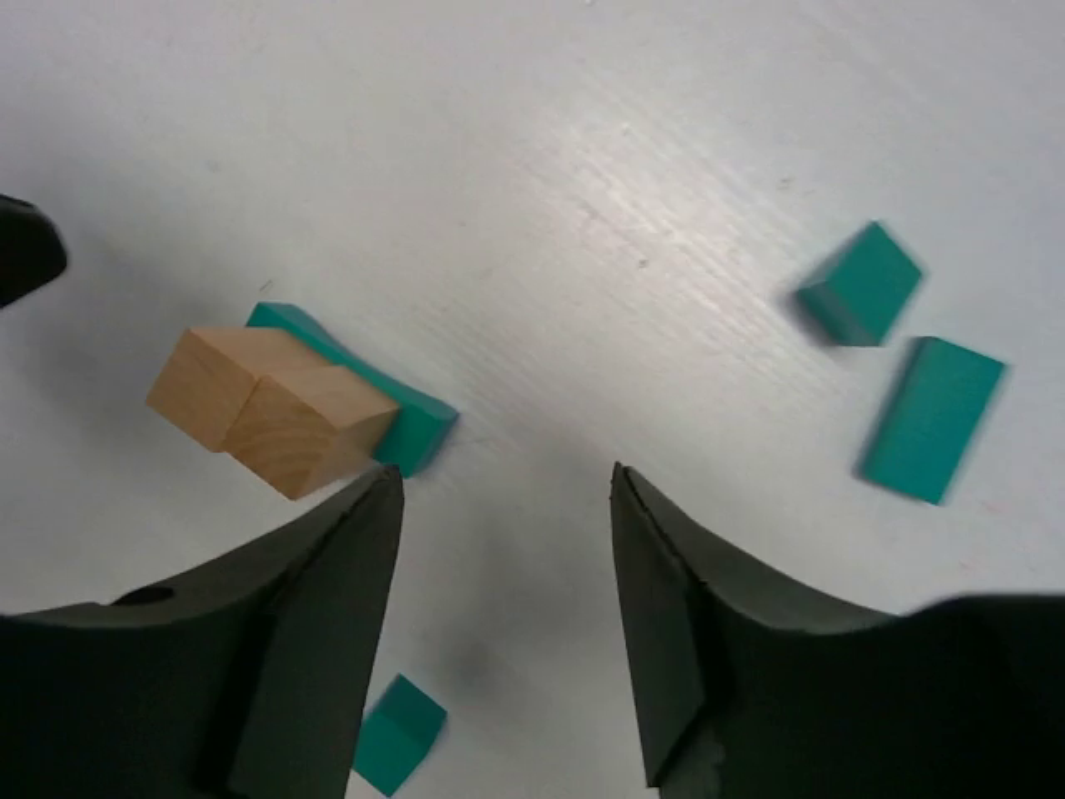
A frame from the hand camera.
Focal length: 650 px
If I flick the teal-green block seen at (856, 295) sideways toward whichever left-or-right border of the image is closest, does it go right or left?
right
A card covers exactly one half of the image, right or left. Which half must it be if the tan block seen at (308, 428) is showing?
right
Rotate this picture by 180°. Which side is the tan block seen at (308, 428) on relative to the teal-green block seen at (856, 295), right or left?
right
